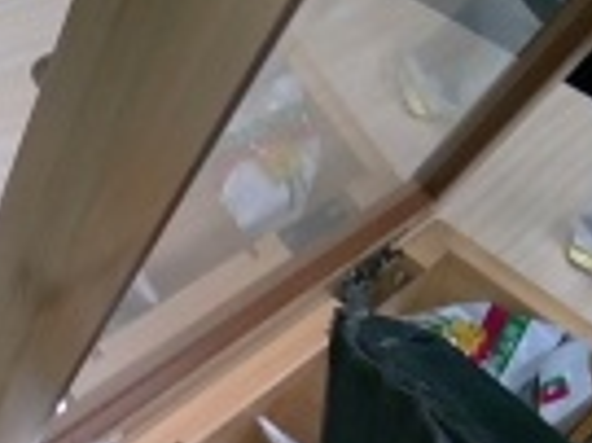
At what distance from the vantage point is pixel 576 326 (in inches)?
13.16

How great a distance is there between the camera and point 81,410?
0.222 m

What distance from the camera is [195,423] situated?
10.00 inches

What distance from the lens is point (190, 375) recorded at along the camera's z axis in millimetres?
263

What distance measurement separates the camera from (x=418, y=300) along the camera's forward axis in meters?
0.341

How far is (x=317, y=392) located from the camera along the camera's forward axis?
0.300 meters
